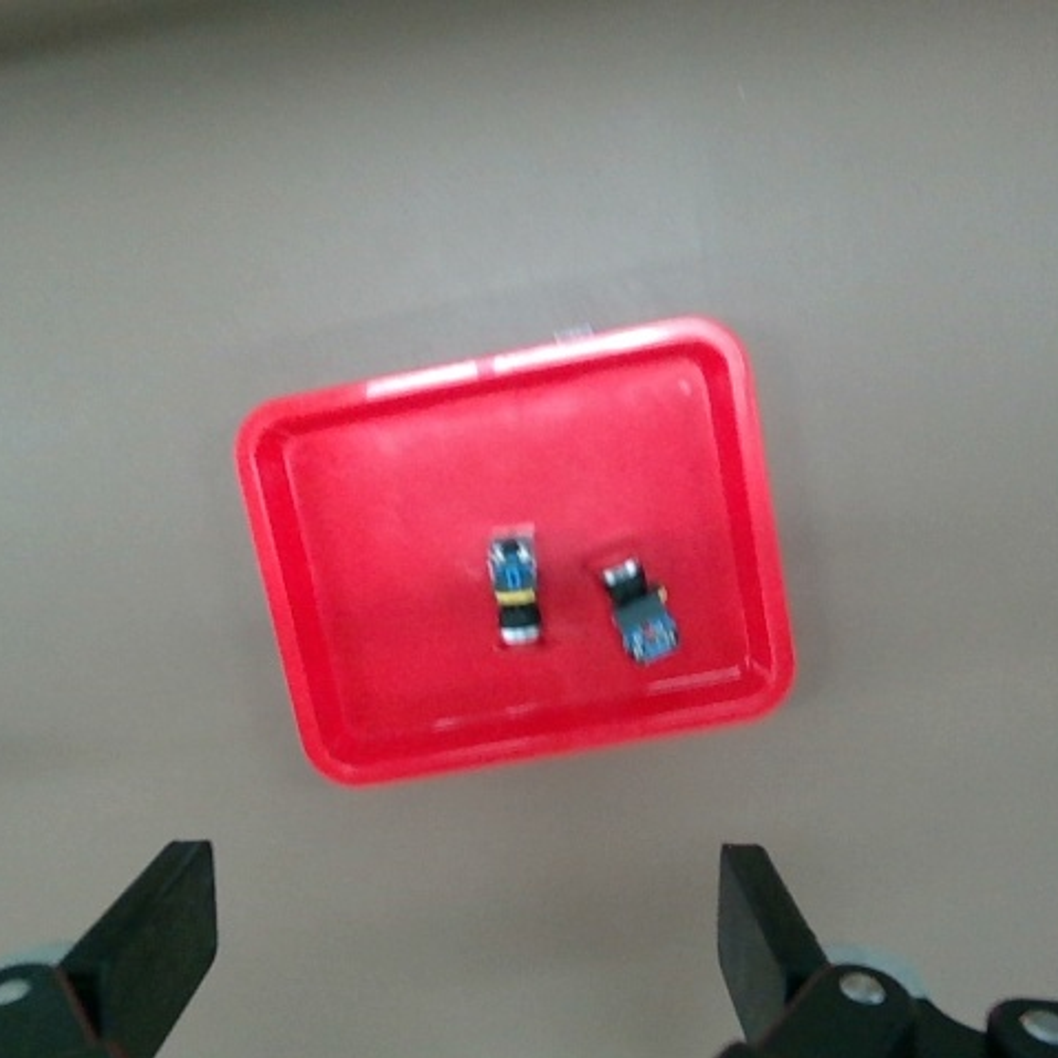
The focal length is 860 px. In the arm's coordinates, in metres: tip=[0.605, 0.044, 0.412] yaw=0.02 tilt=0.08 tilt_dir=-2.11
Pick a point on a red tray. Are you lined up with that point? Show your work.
Red tray: pixel (612, 440)
Where the gripper would land: (536, 531)
Offset right in the image: about 0.052 m
Offset up in the image: about 0.060 m
Image right, in the arm's axes = (cos(yaw), sin(yaw)) = (cos(0.02), sin(0.02)) = (1.000, 0.020)
Image up, in the arm's axes = (-sin(yaw), cos(yaw)) = (-0.020, 1.000)
Move = offset right * image right + offset up * image up = 0.052 * (1.000, 0.020) + 0.060 * (-0.020, 1.000) = (0.051, 0.061) m
New position = tip + move = (0.605, 0.044) + (0.051, 0.061) = (0.656, 0.105) m
Length of the move = sqrt(0.051^2 + 0.061^2) = 0.080 m
Lined up (within 0.02 m)? 0.080 >= 0.02, so no
